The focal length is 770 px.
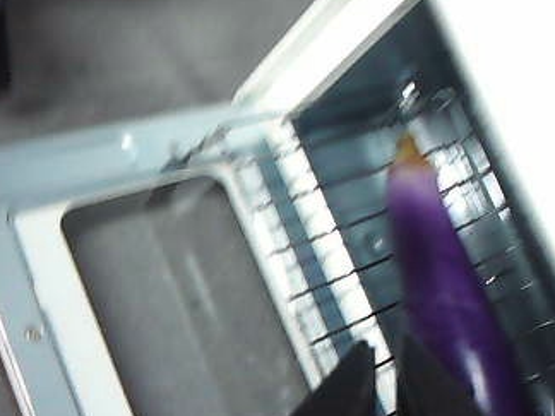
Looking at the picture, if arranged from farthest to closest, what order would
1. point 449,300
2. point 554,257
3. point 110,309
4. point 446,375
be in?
point 110,309, point 449,300, point 554,257, point 446,375

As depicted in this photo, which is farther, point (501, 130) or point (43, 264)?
point (43, 264)

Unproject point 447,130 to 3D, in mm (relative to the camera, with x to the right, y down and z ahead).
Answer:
(107, -49, 477)

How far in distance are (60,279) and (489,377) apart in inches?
7.91

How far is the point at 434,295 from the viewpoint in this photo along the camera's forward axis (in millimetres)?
361

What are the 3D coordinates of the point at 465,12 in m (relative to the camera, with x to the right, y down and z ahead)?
(0.074, -0.078, 0.297)

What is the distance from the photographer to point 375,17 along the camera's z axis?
336mm

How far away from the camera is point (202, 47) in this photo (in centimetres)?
49.3

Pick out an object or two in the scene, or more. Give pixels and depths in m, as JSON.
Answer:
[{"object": "eggplant", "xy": [451, 290], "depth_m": 0.359}, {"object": "oven door", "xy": [26, 266], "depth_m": 0.363}]

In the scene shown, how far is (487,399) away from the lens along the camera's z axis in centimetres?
34.2

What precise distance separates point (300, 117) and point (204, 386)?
0.151 meters

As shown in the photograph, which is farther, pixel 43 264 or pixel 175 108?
pixel 175 108

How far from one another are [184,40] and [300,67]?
12.2 cm

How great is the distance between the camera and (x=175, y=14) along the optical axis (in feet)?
1.611

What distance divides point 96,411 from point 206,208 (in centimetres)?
13.2

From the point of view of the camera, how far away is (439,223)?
0.372 meters

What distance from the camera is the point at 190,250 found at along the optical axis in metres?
0.443

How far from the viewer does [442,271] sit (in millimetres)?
362
